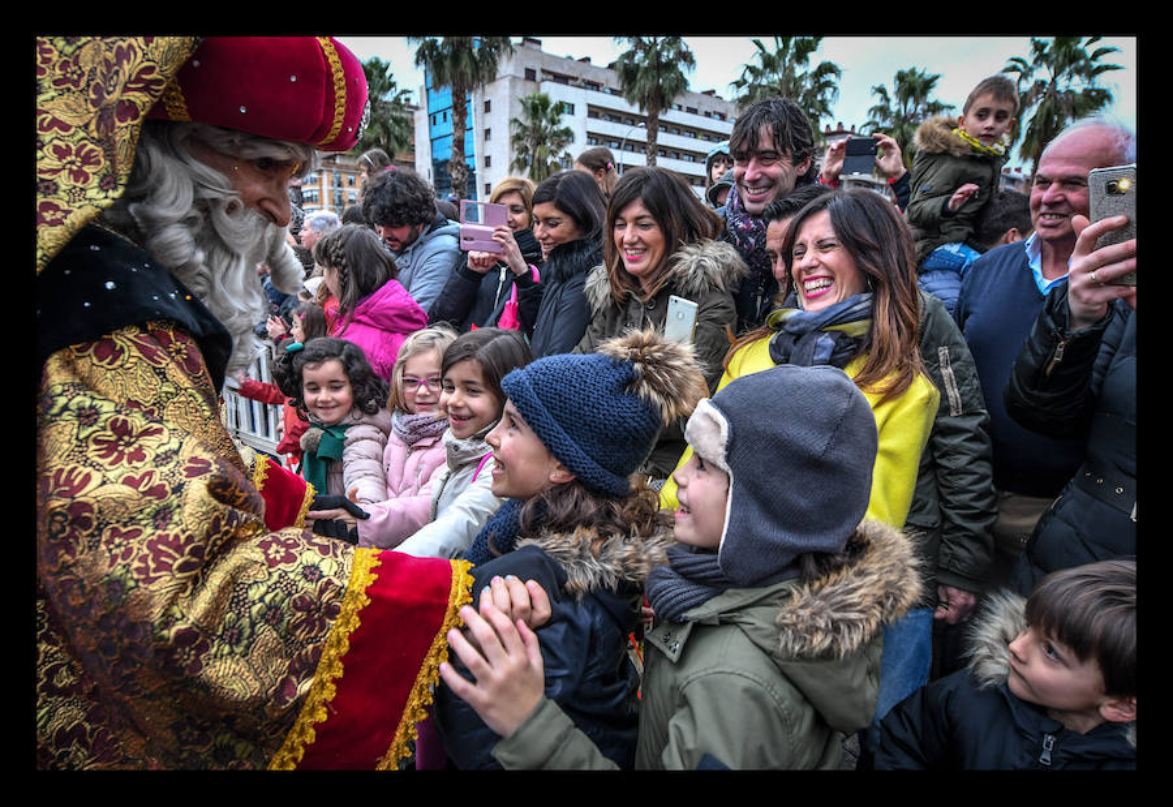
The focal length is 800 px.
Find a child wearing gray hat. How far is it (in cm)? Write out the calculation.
Pixel: (739, 596)
Edge pixels: (591, 764), (876, 440)
Size in pixels = sqrt((876 - 591)^2 + (764 - 440)^2) = 432 px
Real size ≈ 46.5 cm
Depth = focal length * real size / size in pixels = 800 * 46.5 / 432 = 86.1 cm
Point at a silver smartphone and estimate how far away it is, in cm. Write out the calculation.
Pixel: (1115, 204)
Edge pixels: (1109, 168), (1124, 284)
Size in pixels = sqrt((1124 - 1109)^2 + (284 - 168)^2) = 117 px
Real size ≈ 13.8 cm
Depth = focal length * real size / size in pixels = 800 * 13.8 / 117 = 94.4 cm
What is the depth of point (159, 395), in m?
0.753
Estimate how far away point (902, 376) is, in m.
1.197
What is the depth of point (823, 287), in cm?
132.8
